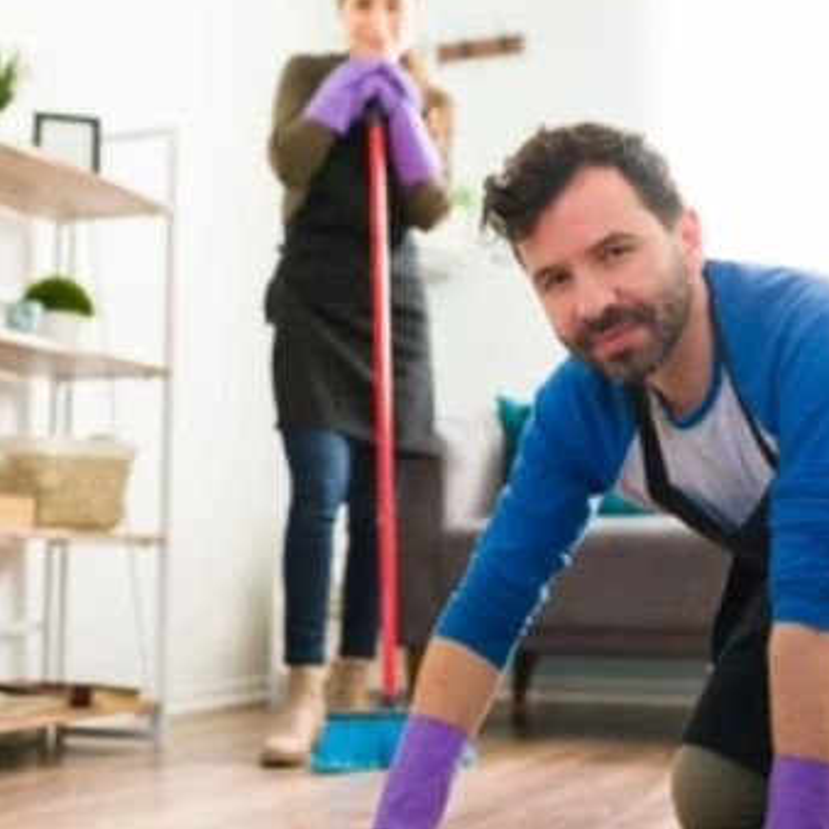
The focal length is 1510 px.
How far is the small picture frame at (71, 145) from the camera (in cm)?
245.3
